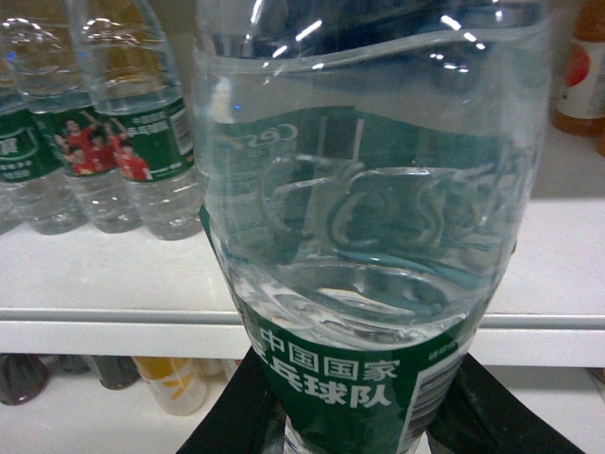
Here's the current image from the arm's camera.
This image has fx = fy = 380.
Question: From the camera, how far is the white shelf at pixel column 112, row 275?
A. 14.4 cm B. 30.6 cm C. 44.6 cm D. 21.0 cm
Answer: B

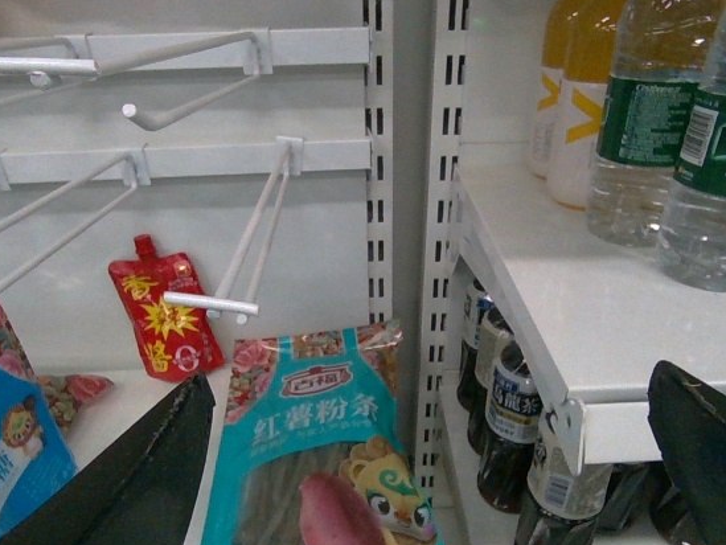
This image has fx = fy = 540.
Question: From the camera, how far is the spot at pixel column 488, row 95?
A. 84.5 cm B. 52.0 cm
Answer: B

